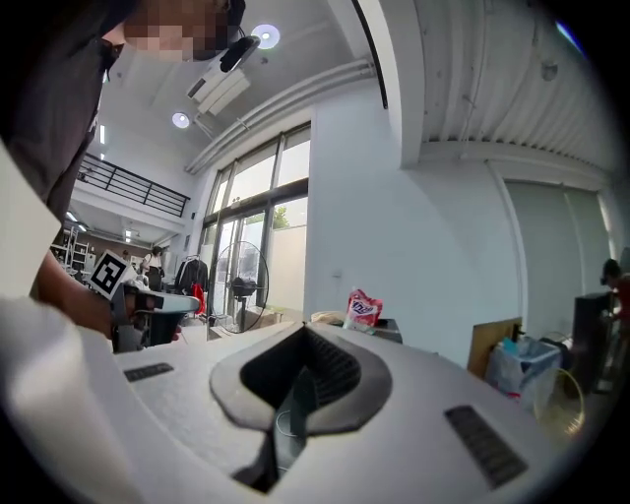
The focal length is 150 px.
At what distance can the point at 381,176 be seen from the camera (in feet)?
4.798

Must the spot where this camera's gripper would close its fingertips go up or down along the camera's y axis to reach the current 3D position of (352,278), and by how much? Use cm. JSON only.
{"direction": "down", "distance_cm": 21.4}

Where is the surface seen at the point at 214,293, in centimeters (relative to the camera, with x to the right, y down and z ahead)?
(-207.8, 94.0, 289.2)

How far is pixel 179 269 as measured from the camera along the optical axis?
2.675 metres

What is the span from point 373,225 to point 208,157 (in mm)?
4897

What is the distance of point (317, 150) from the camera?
1955 millimetres

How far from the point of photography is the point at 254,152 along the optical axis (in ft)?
10.922

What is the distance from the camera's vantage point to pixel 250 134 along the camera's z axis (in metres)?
2.975

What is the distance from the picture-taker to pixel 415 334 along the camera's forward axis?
106.1 centimetres

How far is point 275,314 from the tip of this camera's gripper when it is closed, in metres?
1.915

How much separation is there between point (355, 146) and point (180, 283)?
392.4 centimetres

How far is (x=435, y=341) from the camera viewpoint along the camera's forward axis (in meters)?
0.961

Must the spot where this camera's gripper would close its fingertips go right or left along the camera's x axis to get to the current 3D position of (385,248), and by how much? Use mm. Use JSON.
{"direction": "right", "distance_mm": 752}

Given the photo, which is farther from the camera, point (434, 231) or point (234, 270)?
point (234, 270)

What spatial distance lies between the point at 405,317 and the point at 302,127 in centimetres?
383.5

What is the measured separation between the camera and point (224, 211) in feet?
10.350

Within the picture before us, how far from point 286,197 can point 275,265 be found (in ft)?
3.763

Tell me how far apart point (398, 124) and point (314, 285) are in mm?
1818

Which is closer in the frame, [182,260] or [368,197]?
[368,197]

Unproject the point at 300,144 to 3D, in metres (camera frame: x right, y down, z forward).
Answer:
(-0.152, -2.185, 2.632)

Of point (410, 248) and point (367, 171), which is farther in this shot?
point (367, 171)

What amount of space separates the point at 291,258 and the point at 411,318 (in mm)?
1670

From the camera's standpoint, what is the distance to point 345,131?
5.913 ft

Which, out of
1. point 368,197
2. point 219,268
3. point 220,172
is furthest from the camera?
point 220,172

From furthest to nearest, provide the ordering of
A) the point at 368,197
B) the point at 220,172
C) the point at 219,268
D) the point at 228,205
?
the point at 220,172 > the point at 228,205 > the point at 219,268 > the point at 368,197

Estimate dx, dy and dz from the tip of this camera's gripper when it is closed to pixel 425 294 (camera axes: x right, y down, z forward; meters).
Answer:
(1.059, 0.337, 0.988)

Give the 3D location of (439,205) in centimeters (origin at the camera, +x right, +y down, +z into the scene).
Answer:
(129.5, -45.6, 114.5)
